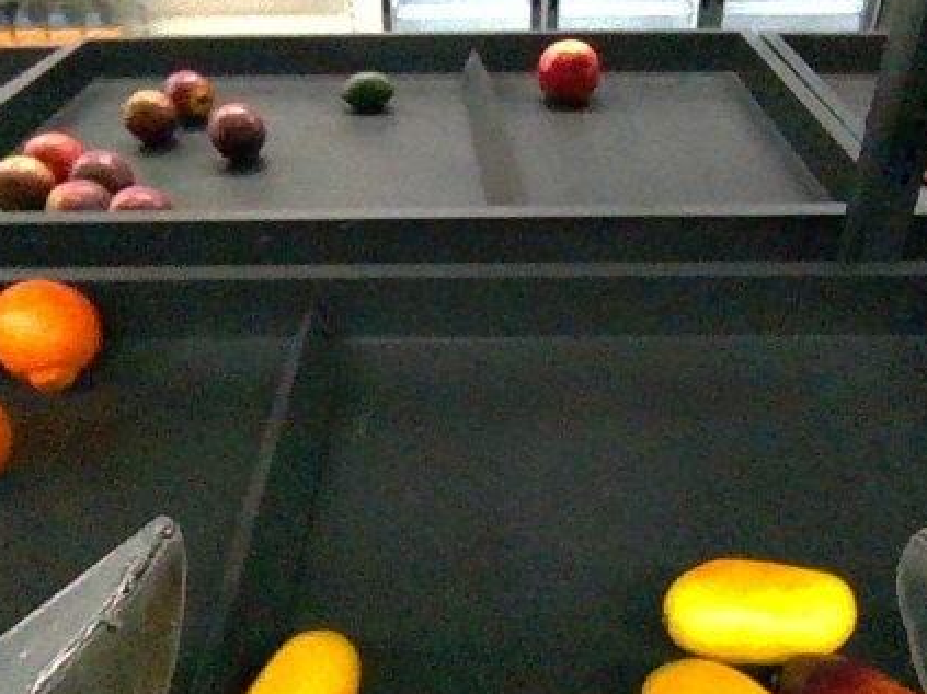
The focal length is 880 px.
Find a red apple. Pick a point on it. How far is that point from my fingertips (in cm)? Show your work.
Where the fingertips would meet: pixel (538, 556), depth ≈ 10.0 cm
Red apple: pixel (568, 66), depth ≈ 138.4 cm
Forward = object depth - fingertip depth = 138.4 - 10.0 = 128.4 cm
Right of the fingertips ≈ 14.9 cm
Down from the fingertips ≈ -49.0 cm
Total distance = sqrt(forward^2 + right^2 + down^2) = sqrt(128.4^2 + 14.9^2 + (-49.0)^2) = 138.2 cm
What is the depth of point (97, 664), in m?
0.079
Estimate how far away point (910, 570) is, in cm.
9.9
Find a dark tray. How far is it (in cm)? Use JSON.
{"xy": [715, 187], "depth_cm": 112.1}
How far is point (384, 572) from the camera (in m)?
0.629
